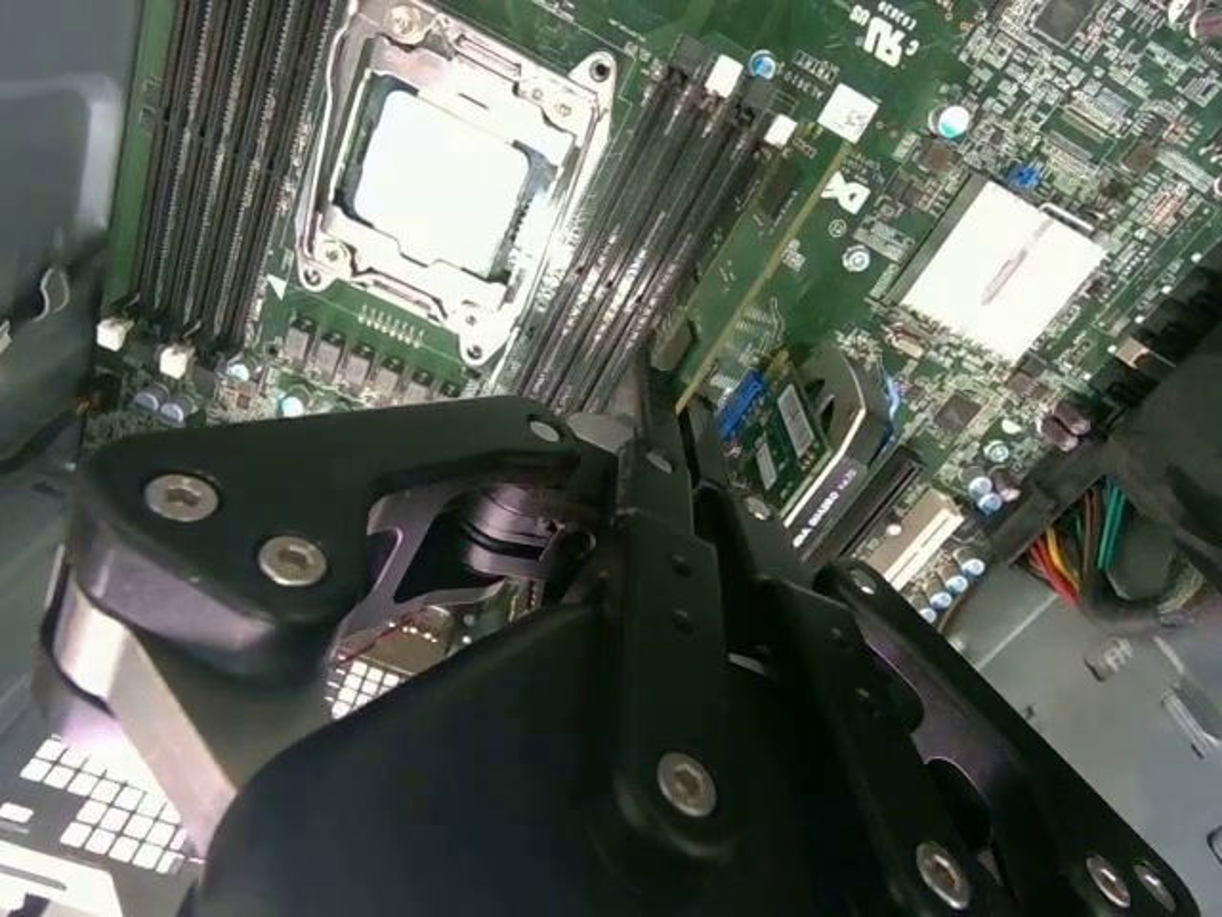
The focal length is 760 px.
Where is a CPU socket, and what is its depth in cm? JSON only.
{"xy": [455, 151], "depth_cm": 21.3}
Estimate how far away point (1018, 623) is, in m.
0.267
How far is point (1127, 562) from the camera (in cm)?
22.7
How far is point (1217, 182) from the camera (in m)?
0.214
